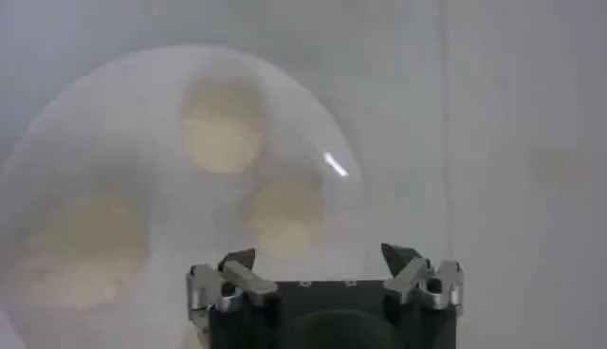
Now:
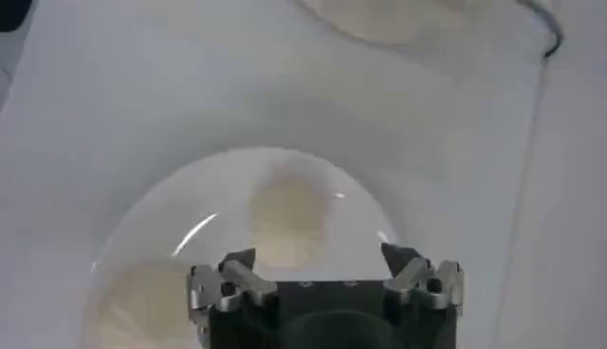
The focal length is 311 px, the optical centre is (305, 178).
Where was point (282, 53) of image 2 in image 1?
out of view
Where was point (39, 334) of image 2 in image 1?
out of view
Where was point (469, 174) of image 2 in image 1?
[379, 71]
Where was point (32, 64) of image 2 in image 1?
out of view
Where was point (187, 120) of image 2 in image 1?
[63, 45]
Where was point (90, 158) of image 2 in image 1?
out of view
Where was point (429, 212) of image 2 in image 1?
[353, 112]
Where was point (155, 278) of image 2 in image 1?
[76, 228]
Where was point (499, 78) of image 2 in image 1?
out of view
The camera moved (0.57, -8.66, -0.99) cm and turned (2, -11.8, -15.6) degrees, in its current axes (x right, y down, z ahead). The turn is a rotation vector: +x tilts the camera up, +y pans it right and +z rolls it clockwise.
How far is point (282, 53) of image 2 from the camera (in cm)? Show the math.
In image 1: out of view, so can't triangulate
Estimated depth ~ 33.3 cm
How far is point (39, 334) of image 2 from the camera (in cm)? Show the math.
In image 1: out of view, so can't triangulate
Estimated depth ~ 25.4 cm
